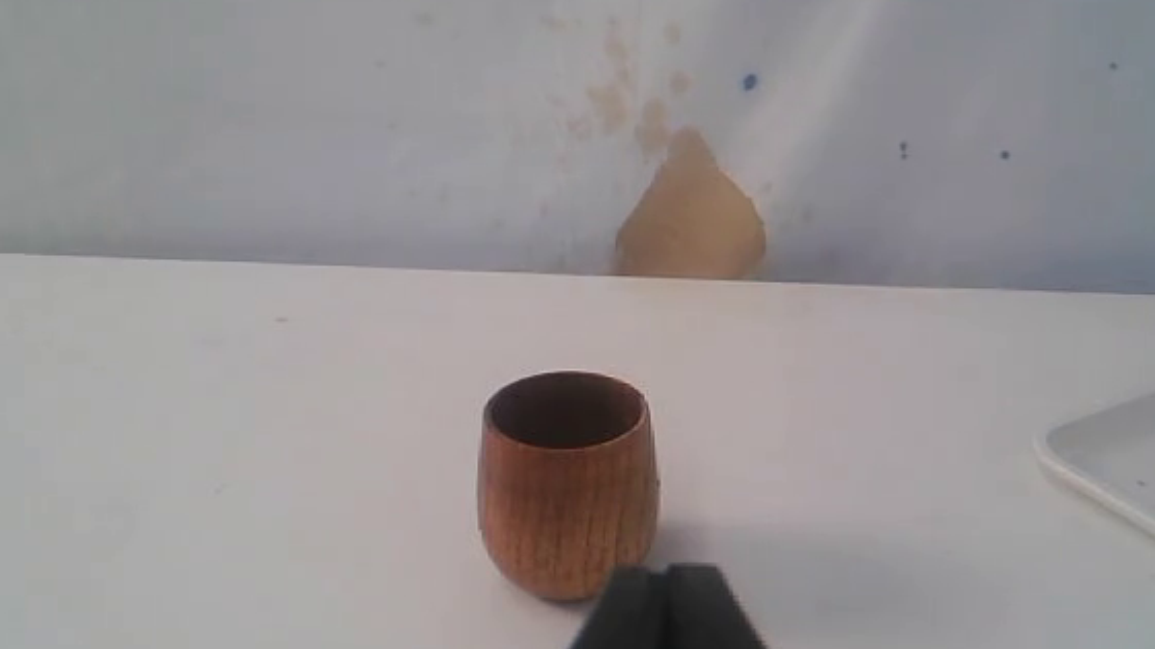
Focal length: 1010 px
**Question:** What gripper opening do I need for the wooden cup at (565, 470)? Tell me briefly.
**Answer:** I'd say 2.8 inches.

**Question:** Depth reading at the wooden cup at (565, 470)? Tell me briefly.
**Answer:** Maybe 14.7 inches.

